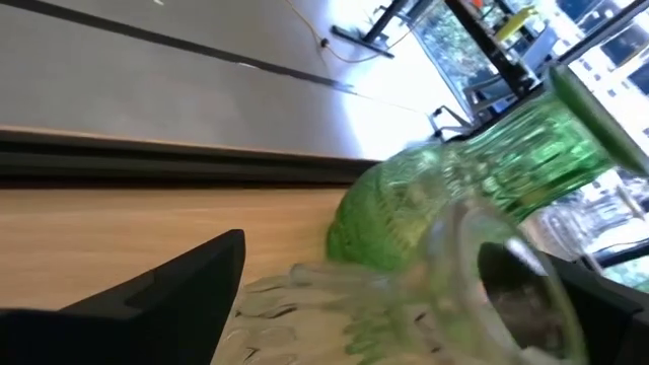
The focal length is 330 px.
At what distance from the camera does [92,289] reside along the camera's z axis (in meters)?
0.119

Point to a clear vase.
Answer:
(406,303)

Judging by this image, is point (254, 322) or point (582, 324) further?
point (254, 322)

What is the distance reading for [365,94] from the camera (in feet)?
7.566

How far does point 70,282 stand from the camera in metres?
0.117

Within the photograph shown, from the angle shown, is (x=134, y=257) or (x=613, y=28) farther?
(x=613, y=28)

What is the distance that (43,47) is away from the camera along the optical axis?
3.742ft

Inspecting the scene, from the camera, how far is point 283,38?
6.930 feet

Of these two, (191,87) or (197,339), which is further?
(191,87)

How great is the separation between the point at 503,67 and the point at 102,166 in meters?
1.930

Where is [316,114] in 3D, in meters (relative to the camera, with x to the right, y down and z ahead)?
(-0.060, -0.411, 1.877)

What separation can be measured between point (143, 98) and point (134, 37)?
0.353 meters

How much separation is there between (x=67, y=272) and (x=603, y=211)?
1.684ft

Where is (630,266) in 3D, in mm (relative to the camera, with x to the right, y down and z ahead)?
(2125, 562, 2278)

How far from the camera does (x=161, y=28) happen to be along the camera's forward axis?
4.967ft

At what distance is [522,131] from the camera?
0.420 feet

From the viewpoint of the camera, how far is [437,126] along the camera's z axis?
8.851 ft

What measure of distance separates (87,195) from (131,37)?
1577mm
